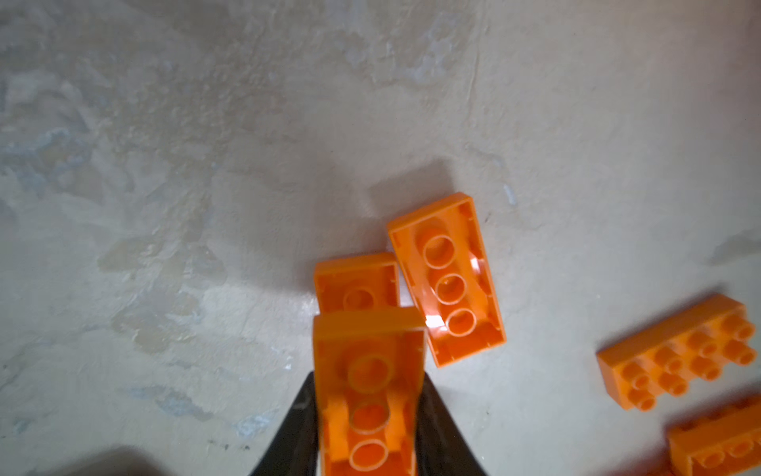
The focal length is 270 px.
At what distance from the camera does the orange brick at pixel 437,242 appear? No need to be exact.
10 centimeters

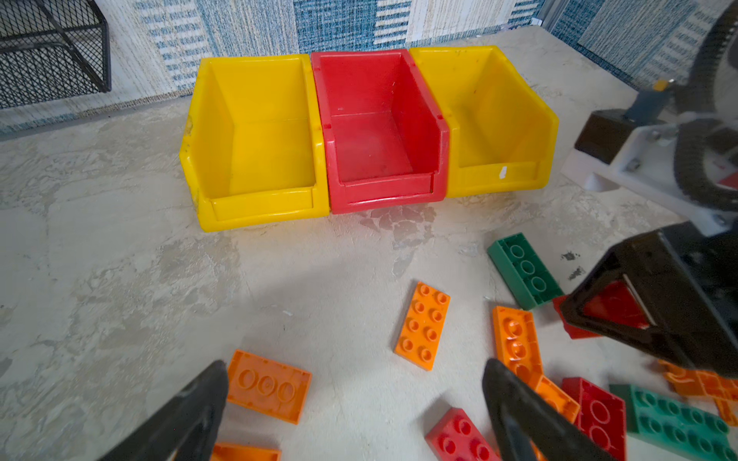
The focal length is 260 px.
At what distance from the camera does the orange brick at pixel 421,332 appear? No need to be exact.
22 centimeters

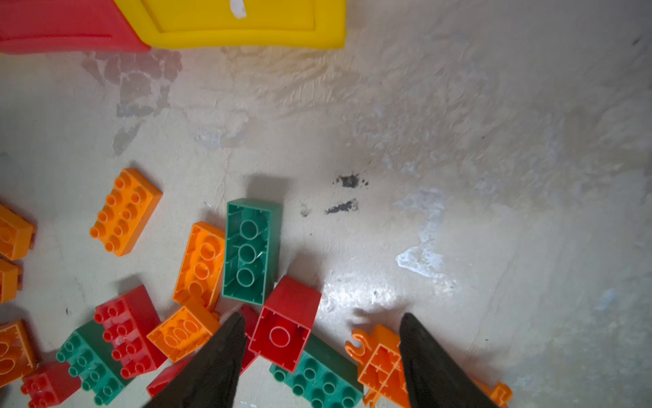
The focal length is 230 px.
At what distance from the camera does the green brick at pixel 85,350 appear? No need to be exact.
20 centimeters

